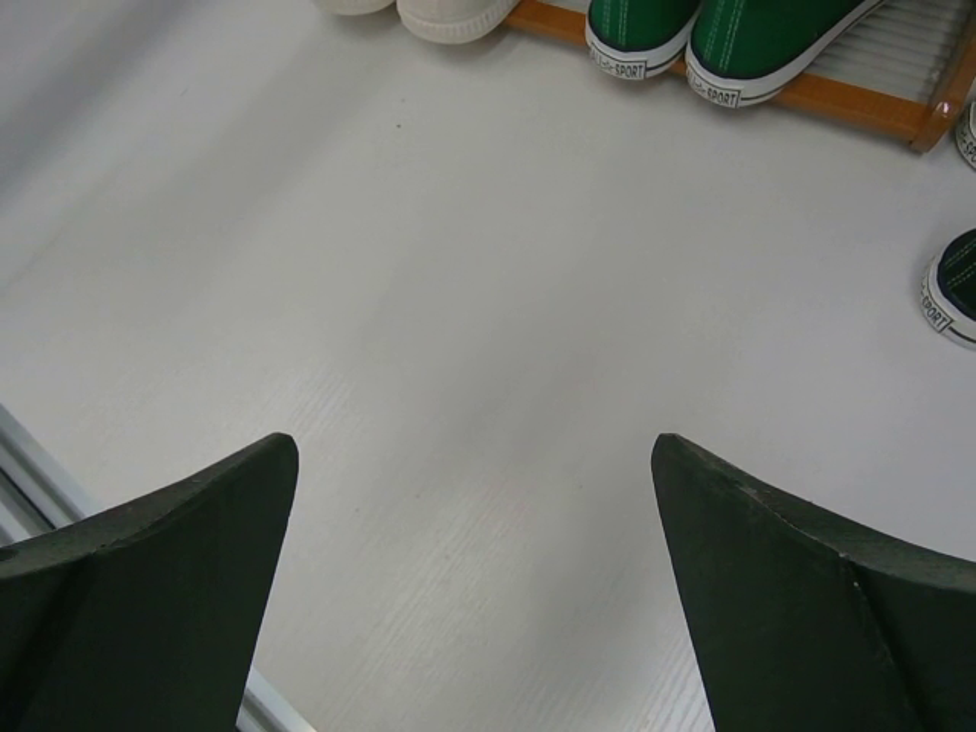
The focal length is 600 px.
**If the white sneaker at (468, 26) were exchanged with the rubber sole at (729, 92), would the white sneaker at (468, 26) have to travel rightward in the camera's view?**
Yes.

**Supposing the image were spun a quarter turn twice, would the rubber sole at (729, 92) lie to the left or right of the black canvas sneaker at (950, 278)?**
Right.

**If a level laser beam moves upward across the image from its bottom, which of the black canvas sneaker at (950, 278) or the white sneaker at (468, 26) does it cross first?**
The black canvas sneaker.

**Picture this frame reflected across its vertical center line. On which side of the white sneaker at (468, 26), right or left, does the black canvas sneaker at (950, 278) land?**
Left.

